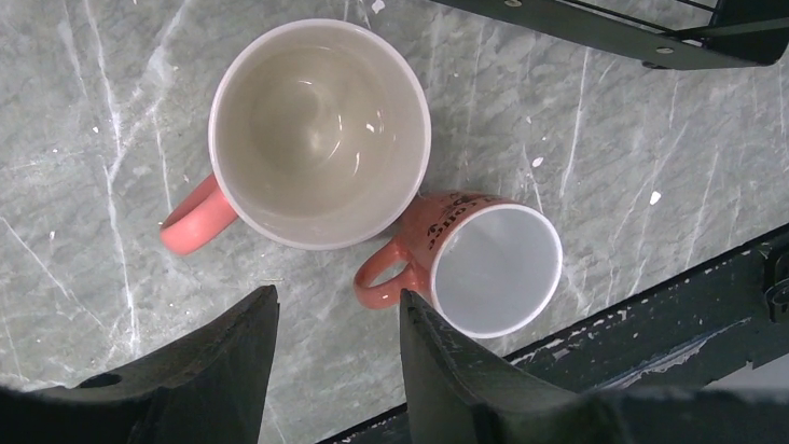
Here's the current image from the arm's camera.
**Question:** Tell me whether the smaller mug at (476, 244) is left or right of the larger mug at (321, 118) in the image.
(A) right
(B) left
**Answer:** A

**Question:** Is the larger mug at (321, 118) narrow enough for a 100 mm grip?
(A) Yes
(B) No
**Answer:** A

**Question:** Looking at the picture, is the larger mug at (321, 118) down or up from the smaller mug at (476, 244)? Just say which.
(A) up
(B) down
**Answer:** A

